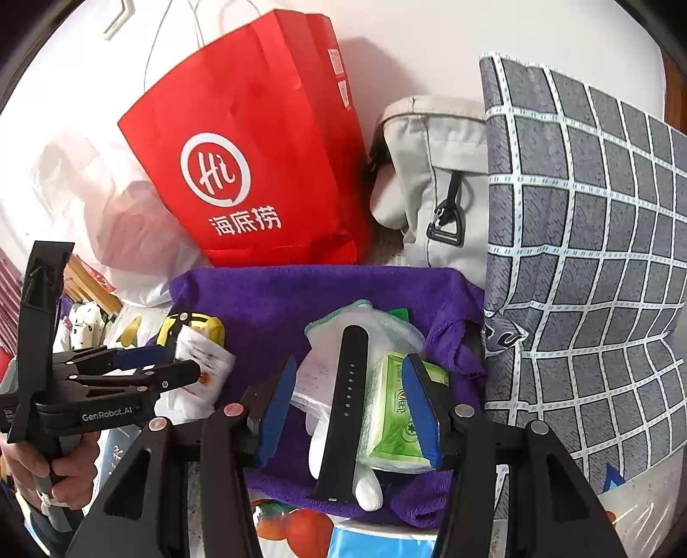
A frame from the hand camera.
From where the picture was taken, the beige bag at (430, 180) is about 8 inches away.
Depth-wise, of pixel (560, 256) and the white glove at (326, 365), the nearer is pixel (560, 256).
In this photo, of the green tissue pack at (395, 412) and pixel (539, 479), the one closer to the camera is pixel (539, 479).
